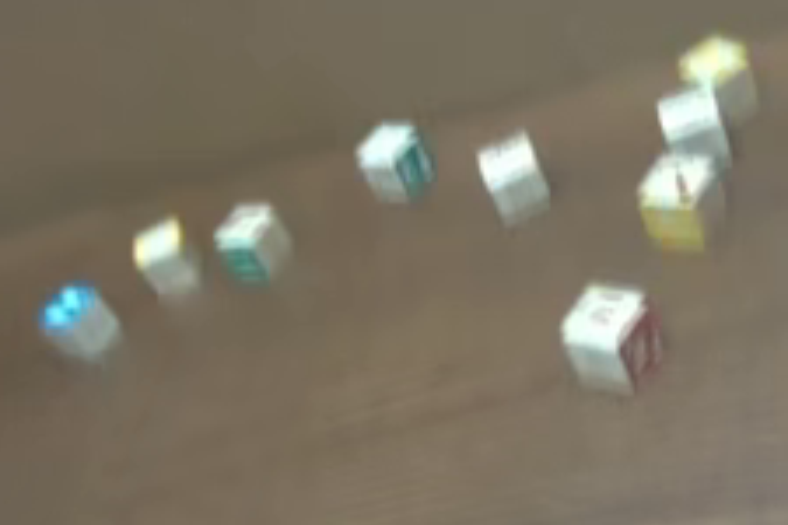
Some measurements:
Q1. how wide the pale end cube @ column 614, row 344 is? Tell me briefly.
A1. Around 4.2cm across.

Q2. Report the depth value at the bee cube @ column 677, row 197. Answer in a sentence.
A2. It's roughly 54.8cm from the lens.

Q3. Please estimate how far the bee cube @ column 677, row 197 lies from the pale end cube @ column 614, row 344. Tell me briefly.
A3. About 9.8cm apart.

